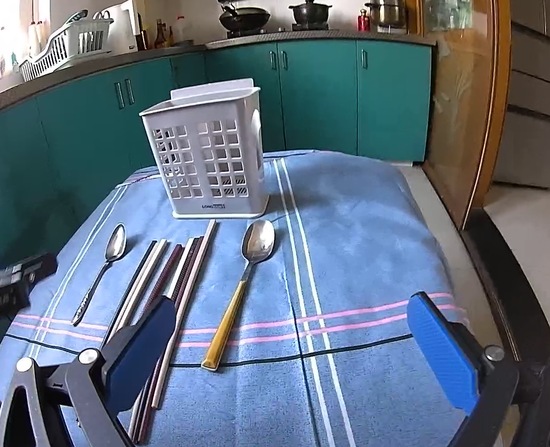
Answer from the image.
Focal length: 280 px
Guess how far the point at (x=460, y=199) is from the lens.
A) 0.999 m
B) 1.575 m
A) 0.999 m
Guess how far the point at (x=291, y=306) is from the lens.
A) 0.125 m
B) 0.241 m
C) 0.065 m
B) 0.241 m
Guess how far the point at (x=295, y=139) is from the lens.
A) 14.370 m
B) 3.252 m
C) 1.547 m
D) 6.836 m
C) 1.547 m
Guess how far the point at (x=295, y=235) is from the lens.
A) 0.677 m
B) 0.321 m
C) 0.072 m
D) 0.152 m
B) 0.321 m
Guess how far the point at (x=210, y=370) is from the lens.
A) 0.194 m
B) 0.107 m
A) 0.194 m
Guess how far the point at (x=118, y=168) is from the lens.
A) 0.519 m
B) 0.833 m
B) 0.833 m
